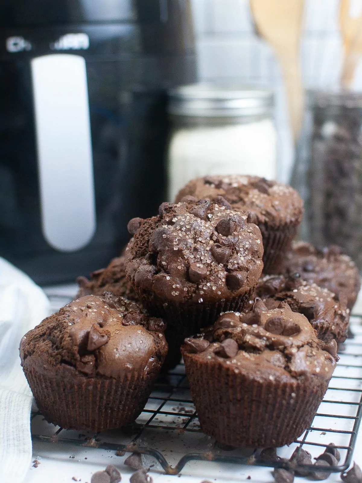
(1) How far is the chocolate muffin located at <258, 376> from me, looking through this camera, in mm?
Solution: Around 372 mm
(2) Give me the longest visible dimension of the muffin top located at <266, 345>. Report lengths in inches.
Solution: Around 3 in
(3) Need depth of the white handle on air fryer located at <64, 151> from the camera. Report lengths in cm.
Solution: Around 58 cm
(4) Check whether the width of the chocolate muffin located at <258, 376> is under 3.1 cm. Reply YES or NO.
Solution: NO
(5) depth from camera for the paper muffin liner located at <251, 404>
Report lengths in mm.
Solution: Around 378 mm
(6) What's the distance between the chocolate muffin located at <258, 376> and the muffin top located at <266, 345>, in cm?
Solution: Around 2 cm
